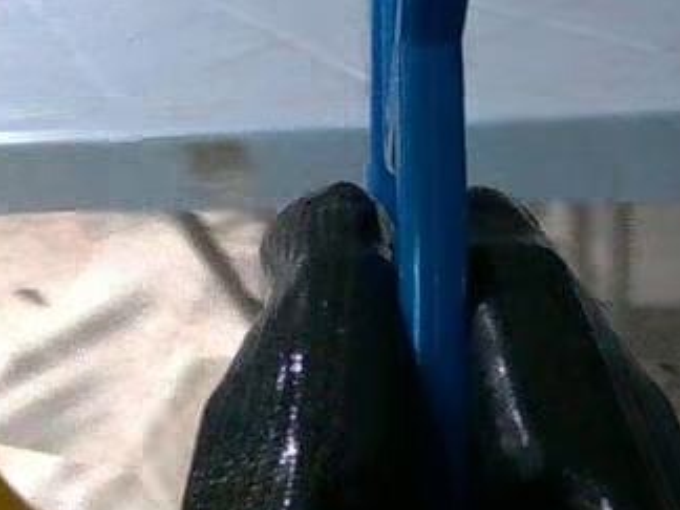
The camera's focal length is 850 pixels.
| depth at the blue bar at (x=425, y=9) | 3 inches. |
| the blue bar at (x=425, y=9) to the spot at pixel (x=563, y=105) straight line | 11 inches. |
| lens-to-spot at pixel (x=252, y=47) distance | 19 inches. |
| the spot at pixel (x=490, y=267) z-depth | 3 inches. |
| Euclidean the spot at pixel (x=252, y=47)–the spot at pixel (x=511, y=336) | 17 inches. |
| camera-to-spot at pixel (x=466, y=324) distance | 3 inches. |
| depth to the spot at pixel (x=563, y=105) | 13 inches. |
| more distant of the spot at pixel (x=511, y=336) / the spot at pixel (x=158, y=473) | The spot at pixel (x=158, y=473). |
